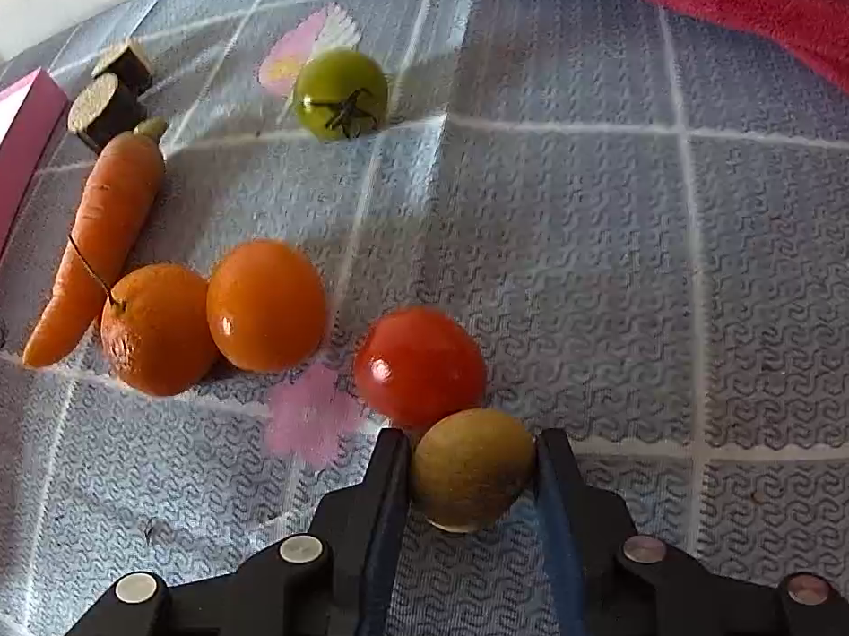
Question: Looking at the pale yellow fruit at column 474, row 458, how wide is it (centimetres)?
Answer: Just about 2.3 centimetres.

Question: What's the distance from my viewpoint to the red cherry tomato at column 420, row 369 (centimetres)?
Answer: 12.0 centimetres.

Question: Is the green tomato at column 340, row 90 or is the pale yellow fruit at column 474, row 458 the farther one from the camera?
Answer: Probably the green tomato.

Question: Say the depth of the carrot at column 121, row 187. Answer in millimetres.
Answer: Roughly 174 millimetres.

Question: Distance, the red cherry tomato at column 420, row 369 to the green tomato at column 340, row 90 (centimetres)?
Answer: ~10.0 centimetres

